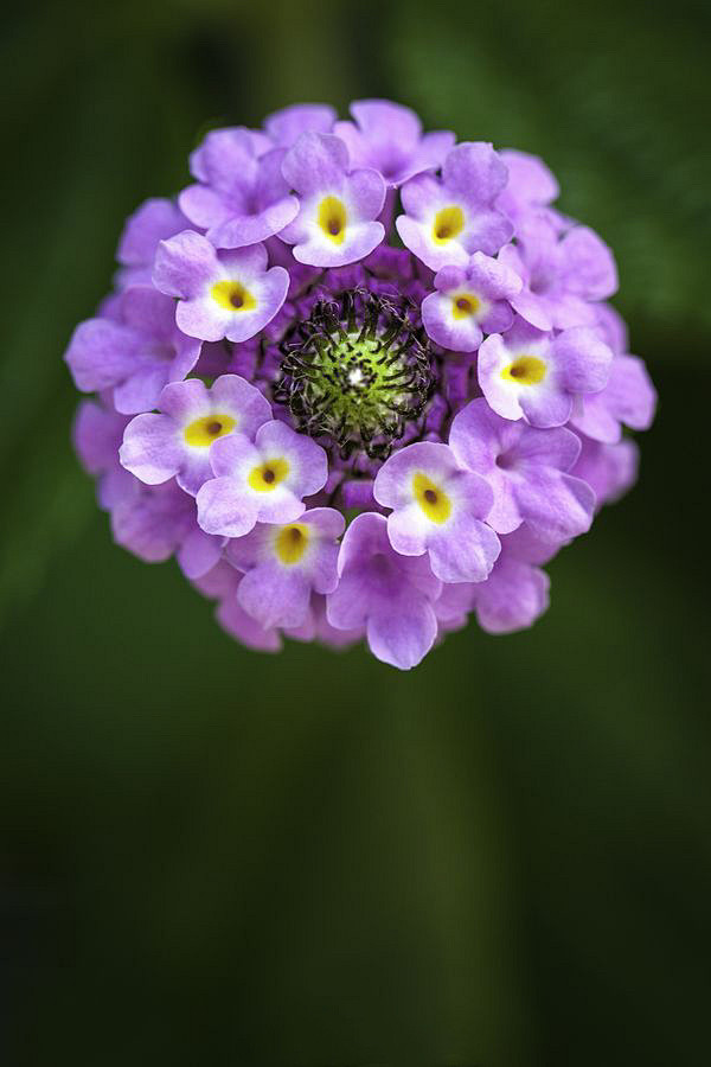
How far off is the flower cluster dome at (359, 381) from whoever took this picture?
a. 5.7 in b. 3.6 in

b

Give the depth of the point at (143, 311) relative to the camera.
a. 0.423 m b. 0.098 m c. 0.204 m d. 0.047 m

b

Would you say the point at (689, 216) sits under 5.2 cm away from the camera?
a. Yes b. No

b

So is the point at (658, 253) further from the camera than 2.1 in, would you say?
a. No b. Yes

b

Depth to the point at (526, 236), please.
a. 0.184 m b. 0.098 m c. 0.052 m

b

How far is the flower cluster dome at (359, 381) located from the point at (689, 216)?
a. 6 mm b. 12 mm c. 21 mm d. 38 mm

d

